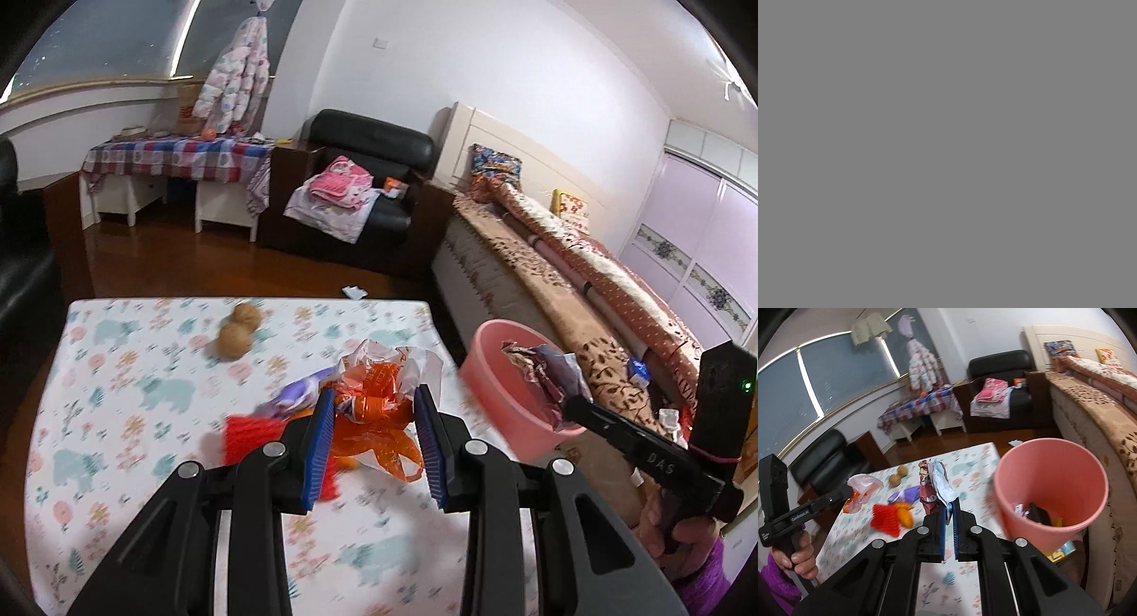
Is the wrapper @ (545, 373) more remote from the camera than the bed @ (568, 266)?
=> no
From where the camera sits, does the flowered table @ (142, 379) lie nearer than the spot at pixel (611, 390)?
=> yes
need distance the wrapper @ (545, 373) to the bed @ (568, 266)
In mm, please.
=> ~968 mm
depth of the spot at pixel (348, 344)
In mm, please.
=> ~354 mm
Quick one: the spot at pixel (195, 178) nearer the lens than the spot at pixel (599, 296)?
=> no
